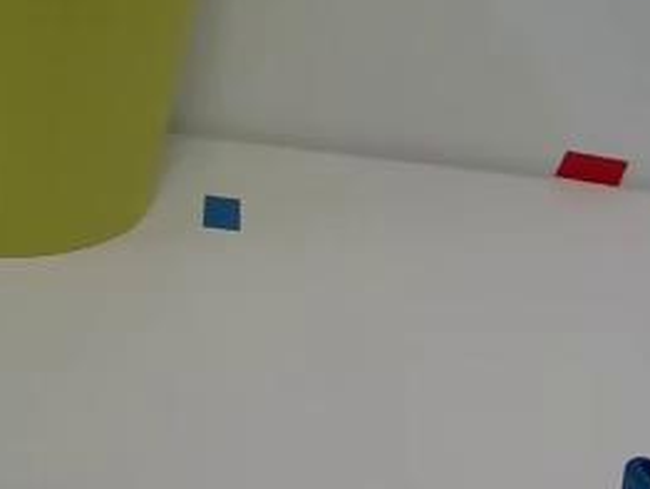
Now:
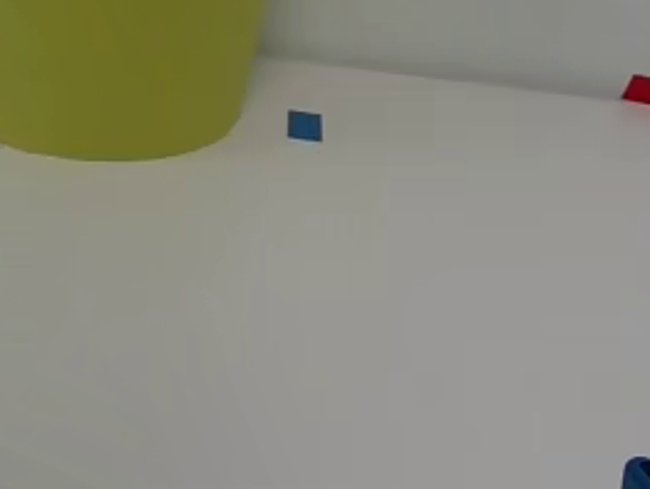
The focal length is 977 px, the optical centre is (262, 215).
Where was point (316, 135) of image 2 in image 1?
[234, 223]
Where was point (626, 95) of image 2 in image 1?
[559, 172]
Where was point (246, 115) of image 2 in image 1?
[160, 201]
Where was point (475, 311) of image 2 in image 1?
[399, 425]
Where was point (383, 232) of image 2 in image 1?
[302, 333]
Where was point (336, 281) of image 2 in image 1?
[248, 394]
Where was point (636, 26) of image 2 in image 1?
[567, 102]
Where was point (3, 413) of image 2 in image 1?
out of view
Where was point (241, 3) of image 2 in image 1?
[150, 86]
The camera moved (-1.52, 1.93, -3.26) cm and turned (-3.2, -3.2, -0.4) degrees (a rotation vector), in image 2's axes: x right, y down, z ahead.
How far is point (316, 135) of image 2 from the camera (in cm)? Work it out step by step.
Same point in image 1: (234, 223)
Lens distortion: small
Corrected for the turn = (234, 223) rotated by (3.2, 3.2, 0.4) degrees = (289, 168)
Shift in y = 168 − 135 = 33 px
Pixels from centre = 168 − 215 = -47 px
Depth = (focal length × move down − pixels from centre × move ahead) ÷ shift = (977 × 1.93 − (-47) × (-3.26)) ÷ 33 = (1885.61 − 153.22) ÷ 33 = 1732.39 ÷ 33 = 52.5 cm
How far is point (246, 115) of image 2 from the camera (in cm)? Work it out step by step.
Same point in image 1: (160, 201)
Lens distortion: small
Corrected for the turn = (160, 201) rotated by (3.2, 3.2, 0.4) degrees = (215, 146)
Shift in x = 215 − 246 = -31 px
Pixels from centre = 215 − 262 = -47 px
Depth = (focal length × move right − pixels from centre × move ahead) ÷ shift = (977 × (-1.52) − (-47) × (-3.26)) ÷ (-31) = (-1485.04 − 153.22) ÷ (-31) = -1638.26 ÷ (-31) = 52.8 cm
